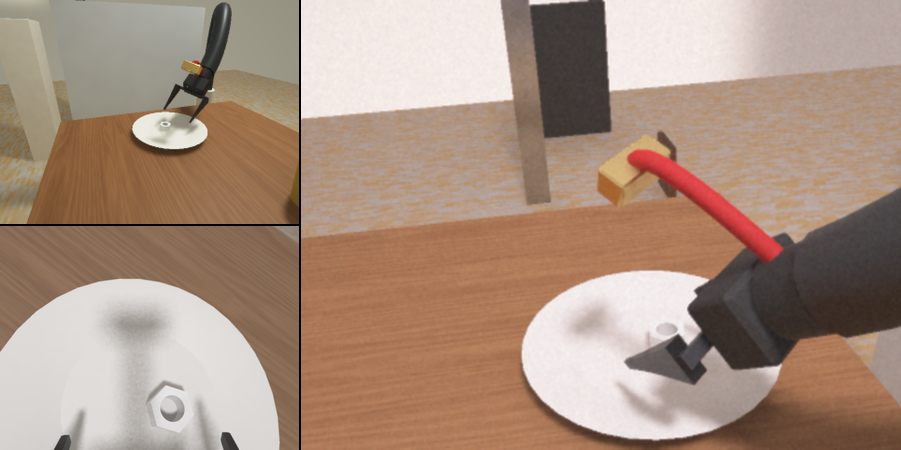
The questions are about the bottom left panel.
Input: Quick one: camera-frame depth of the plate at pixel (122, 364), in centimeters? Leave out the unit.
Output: 19.3
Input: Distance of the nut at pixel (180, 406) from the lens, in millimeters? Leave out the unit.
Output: 180
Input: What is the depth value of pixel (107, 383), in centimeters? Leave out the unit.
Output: 18.4
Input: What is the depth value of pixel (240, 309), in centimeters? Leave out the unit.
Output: 25.6
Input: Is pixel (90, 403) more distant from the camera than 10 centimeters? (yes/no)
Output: yes
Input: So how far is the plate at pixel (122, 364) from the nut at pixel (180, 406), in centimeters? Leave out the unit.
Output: 6.2
